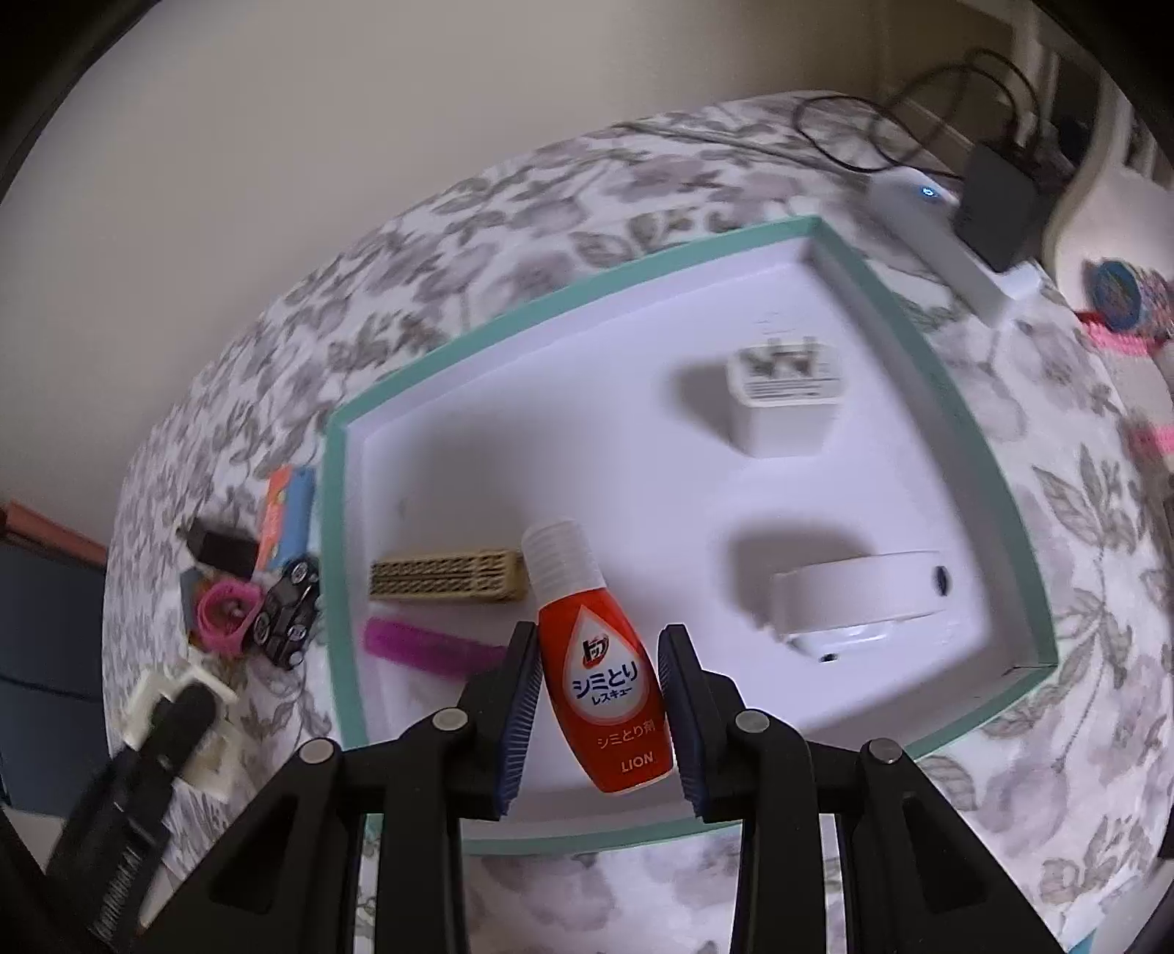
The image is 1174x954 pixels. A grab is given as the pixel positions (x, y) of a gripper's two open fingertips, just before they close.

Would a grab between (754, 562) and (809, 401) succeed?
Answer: No

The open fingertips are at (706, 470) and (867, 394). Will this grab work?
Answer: Yes

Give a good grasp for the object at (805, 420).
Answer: [[696, 406], [860, 398]]

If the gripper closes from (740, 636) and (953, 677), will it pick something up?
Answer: No

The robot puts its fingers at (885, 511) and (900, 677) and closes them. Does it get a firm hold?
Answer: Yes

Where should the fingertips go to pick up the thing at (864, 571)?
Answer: [[847, 540], [856, 658]]

